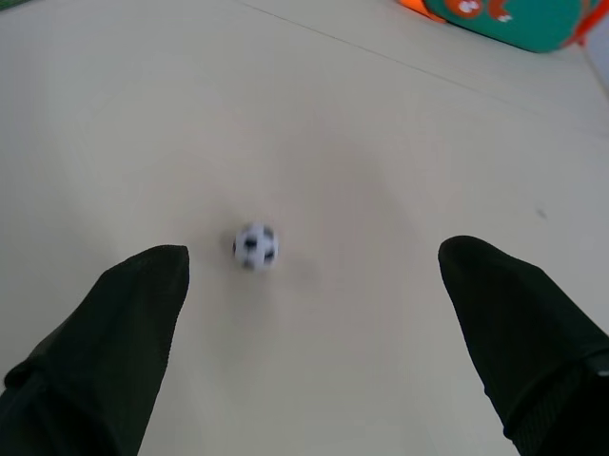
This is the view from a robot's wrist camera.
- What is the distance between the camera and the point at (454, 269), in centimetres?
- 9.2 cm
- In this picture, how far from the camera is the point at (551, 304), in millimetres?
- 65 mm
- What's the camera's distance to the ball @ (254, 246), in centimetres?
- 19.4 cm
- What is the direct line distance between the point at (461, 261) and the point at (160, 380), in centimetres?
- 7.4 cm
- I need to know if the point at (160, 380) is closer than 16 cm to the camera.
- yes
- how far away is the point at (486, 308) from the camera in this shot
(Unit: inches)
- 3.1 in
